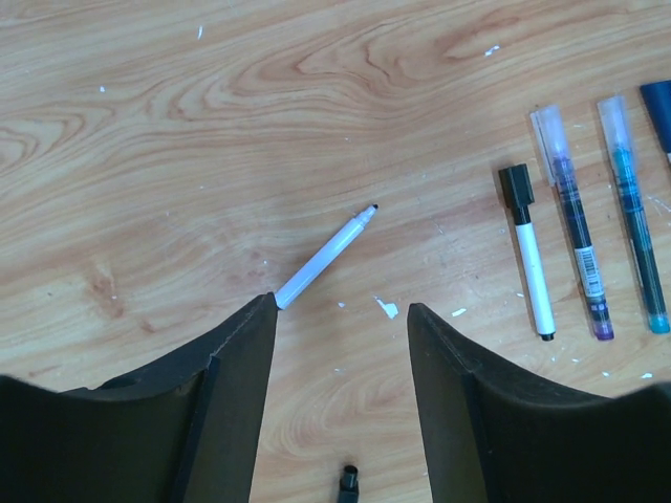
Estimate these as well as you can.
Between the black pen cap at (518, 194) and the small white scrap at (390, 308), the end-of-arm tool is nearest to the small white scrap.
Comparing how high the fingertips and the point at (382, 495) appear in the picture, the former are higher.
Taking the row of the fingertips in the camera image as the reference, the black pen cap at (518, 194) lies above it.
